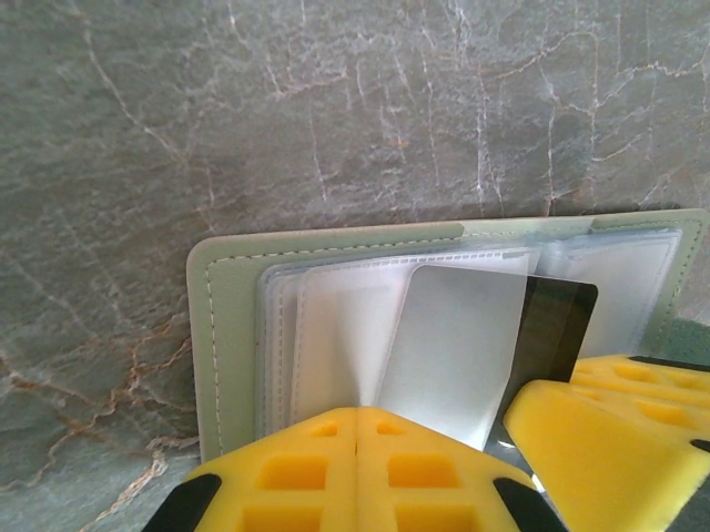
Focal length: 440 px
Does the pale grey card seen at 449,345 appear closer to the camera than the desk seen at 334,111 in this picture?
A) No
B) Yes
A
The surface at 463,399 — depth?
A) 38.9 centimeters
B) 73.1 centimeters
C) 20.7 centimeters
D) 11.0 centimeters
D
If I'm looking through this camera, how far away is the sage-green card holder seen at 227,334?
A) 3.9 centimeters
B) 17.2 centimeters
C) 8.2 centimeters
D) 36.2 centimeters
C
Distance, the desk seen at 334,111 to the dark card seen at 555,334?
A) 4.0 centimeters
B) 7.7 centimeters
B
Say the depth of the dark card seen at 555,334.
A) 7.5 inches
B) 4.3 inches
B
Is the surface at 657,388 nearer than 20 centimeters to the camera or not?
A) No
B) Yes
B
